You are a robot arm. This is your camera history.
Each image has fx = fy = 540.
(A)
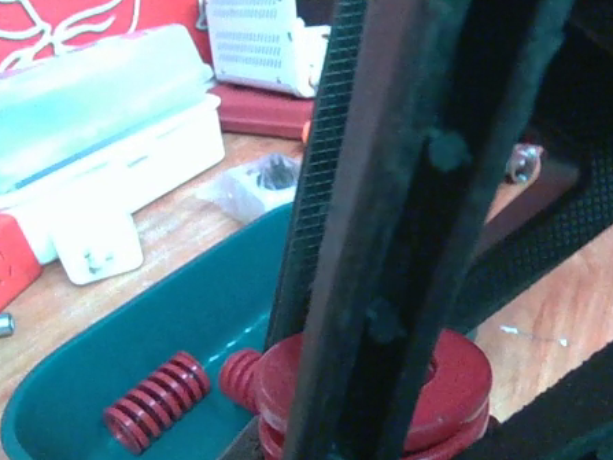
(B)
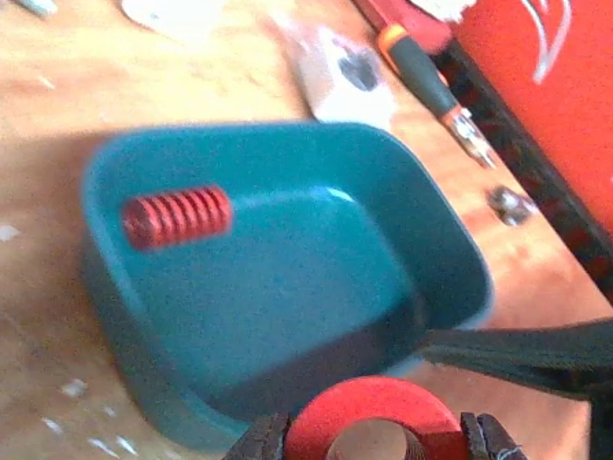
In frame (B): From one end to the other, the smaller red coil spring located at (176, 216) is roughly 6cm.
